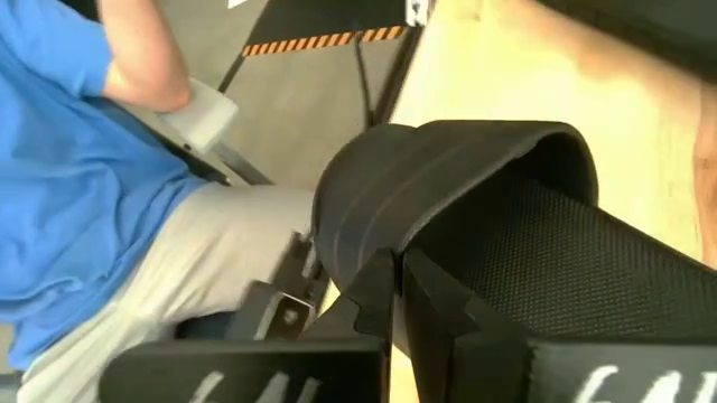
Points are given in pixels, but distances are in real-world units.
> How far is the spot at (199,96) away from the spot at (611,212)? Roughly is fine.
Best guess: 23 inches.
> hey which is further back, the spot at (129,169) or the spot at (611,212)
The spot at (129,169), by depth.
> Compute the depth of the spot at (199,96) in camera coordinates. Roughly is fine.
23 inches from the camera.
